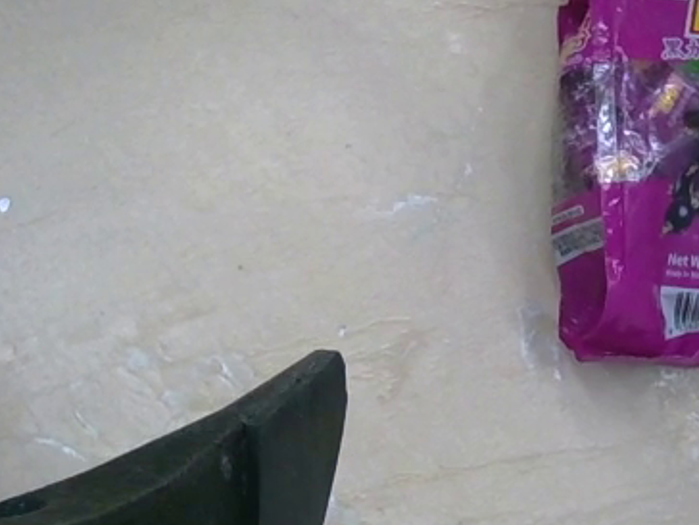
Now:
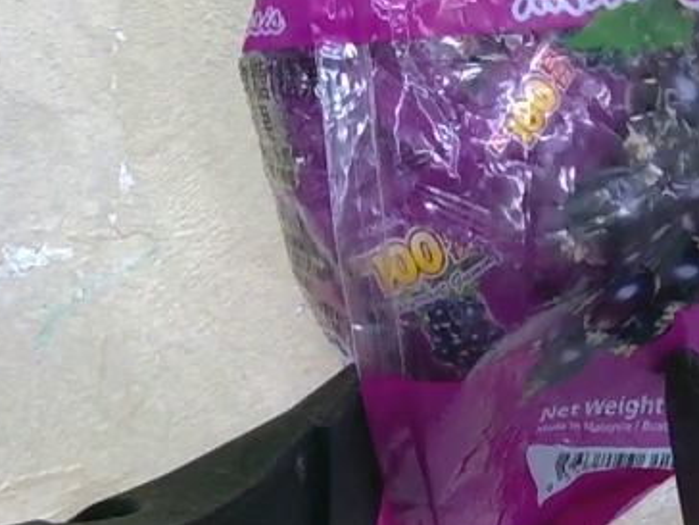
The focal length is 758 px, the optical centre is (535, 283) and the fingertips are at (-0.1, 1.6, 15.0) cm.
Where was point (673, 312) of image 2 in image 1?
out of view
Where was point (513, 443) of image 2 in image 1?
[653, 277]
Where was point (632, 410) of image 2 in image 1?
out of view
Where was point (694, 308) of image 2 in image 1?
out of view
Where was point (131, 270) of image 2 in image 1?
[461, 213]
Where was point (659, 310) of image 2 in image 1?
out of view
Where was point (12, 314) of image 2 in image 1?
[403, 226]
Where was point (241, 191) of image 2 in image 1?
[517, 182]
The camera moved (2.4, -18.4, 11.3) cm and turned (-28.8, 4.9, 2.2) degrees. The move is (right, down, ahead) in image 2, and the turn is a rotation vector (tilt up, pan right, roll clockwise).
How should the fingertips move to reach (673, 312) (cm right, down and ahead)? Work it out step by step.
In image 1: out of view, so can't triangulate
Estimated depth ≈ 13.7 cm
Right of the camera = (x - centre x) × depth / focal length = (673 - 535) × 13.7 / 758 = 2.5 cm
Down from the camera = (y - centre y) × depth / focal length = (312 - 283) × 13.7 / 758 = 0.5 cm
From the fingertips = (right, down, depth) - fingertips = (2.5, 0.5, 13.7) - (-0.1, 1.6, 15.0) = (2.6, -1.1, -1.3) cm
If I closed now, would that point be between the fingertips? maybe
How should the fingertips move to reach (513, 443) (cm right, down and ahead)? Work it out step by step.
In image 1: (653, 277)
Lens distortion: small
Corrected for the turn = (653, 277) rotated by (28.8, -4.9, -2.2) degrees = (590, -144)
Shift in y = -144 - 443 = -587 px
Pixels from centre = -144 - 283 = -427 px
Depth = (focal length × move down - pixels from centre × move ahead) / shift = (758 × (-18.4) - (-427) × 11.3) / (-587) = (-13947.2 - (-4825.1)) / (-587) = -9122.1 / (-587) = 15.5 cm
Right of the camera = (x - centre x) × depth / focal length = (513 - 535) × 15.5 / 758 = -0.4 cm
Down from the camera = (y - centre y) × depth / focal length = (443 - 283) × 15.5 / 758 = 3.3 cm
From the fingertips = (right, down, depth) - fingertips = (-0.4, 3.3, 15.5) - (-0.1, 1.6, 15.0) = (-0.3, 1.7, 0.5) cm
If I closed now, would that point be between the fingertips? maybe
